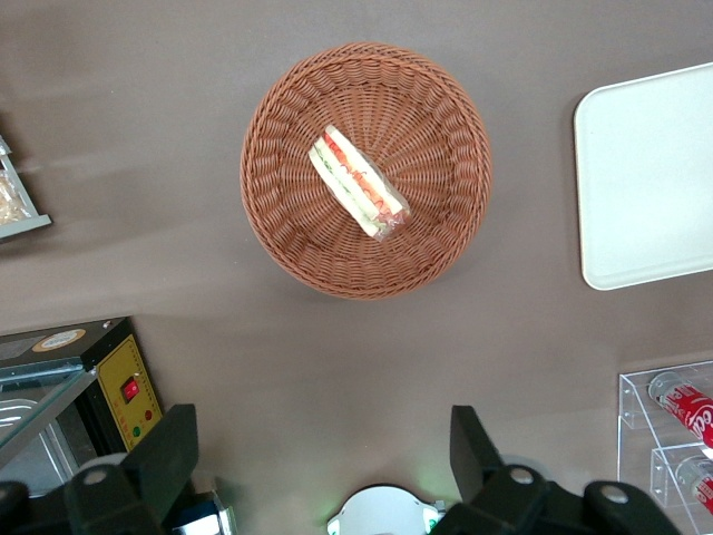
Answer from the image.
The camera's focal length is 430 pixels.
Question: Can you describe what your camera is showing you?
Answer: I see a grey-brown surface from above with a wrapped sandwich in a round wicker basket, a pale rectangular tray, a clear rack holding red-labelled bottles, a black and yellow appliance with a red switch, and dark gripper parts along the bottom.

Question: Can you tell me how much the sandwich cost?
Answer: No, I can't tell its price from what I see.

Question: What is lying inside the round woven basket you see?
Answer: A wrapped sandwich is lying inside the basket.

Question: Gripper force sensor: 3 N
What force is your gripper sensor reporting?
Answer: My gripper force sensor is reporting 3 N.

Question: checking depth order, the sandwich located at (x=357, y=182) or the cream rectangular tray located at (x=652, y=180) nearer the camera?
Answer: The sandwich

